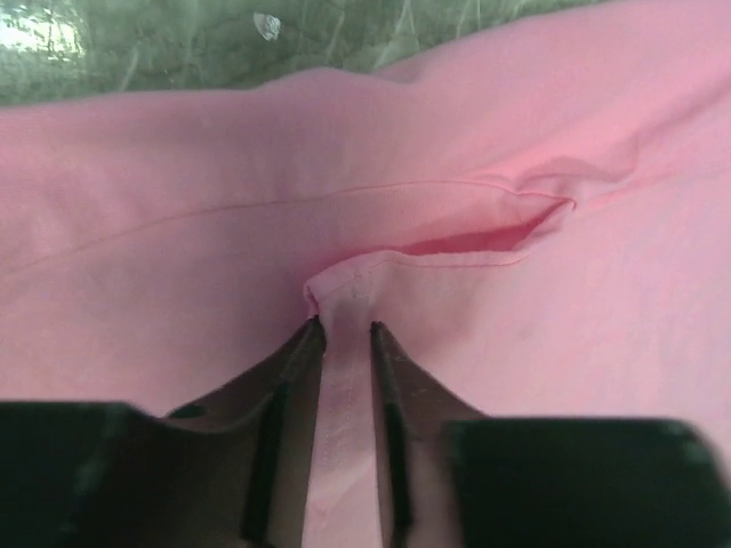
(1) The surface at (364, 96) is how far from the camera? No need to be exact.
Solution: 13 cm.
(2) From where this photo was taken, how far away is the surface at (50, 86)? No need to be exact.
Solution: 11 cm.
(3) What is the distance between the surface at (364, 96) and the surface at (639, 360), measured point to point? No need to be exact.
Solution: 22 cm.
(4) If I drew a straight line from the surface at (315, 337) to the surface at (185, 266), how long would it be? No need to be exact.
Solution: 4 cm.
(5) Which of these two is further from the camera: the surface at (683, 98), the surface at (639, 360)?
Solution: The surface at (639, 360).
